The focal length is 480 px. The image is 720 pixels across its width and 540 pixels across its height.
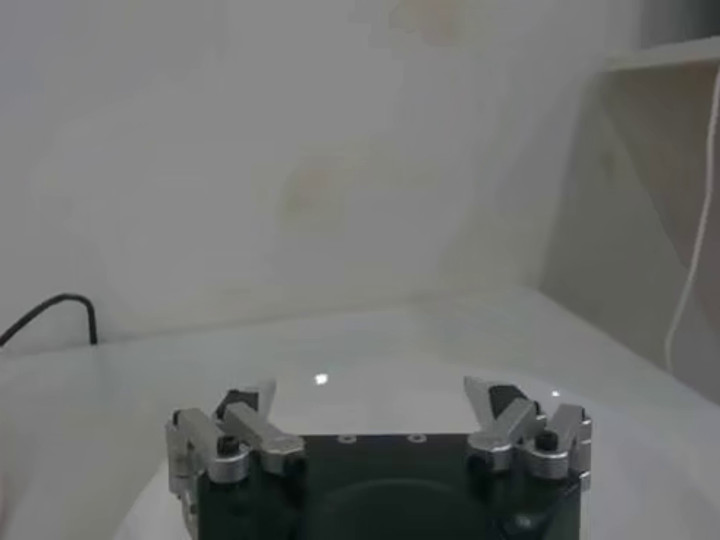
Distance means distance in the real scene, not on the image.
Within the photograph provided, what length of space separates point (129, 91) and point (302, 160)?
0.19m

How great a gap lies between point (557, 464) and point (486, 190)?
1.574 ft

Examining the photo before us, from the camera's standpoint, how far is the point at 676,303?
68.6 cm

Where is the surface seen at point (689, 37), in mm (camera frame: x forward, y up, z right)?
(586, 277, 393)

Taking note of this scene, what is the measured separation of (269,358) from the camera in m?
0.48

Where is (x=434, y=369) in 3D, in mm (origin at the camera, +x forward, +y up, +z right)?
(406, -83, 62)

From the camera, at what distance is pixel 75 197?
50.0cm

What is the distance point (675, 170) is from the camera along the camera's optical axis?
0.63 metres

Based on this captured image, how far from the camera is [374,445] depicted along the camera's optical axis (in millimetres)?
159

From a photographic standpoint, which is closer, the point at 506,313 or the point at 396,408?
the point at 396,408

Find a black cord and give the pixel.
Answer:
(34, 313)

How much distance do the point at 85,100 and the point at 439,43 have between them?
14.71 inches

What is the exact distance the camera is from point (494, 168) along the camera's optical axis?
1.908ft

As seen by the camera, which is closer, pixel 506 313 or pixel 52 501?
pixel 52 501

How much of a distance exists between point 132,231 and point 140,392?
0.18 metres

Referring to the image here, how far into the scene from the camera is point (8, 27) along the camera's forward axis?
459 mm

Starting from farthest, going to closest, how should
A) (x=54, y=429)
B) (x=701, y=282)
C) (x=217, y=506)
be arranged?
1. (x=701, y=282)
2. (x=54, y=429)
3. (x=217, y=506)

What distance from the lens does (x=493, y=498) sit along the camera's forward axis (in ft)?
0.43
